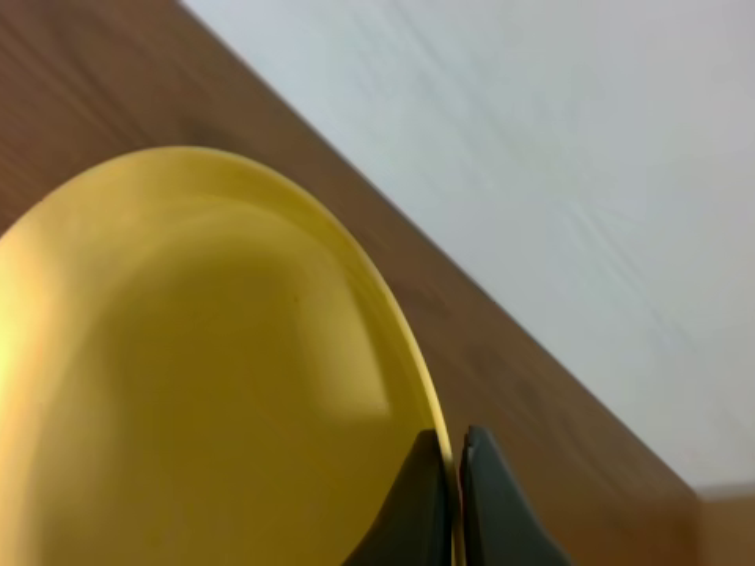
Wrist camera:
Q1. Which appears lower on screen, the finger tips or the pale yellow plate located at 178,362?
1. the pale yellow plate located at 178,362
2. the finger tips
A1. 2

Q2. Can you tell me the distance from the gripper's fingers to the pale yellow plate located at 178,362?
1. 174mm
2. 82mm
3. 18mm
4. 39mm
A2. 2

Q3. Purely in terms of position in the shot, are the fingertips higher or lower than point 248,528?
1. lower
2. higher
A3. 2

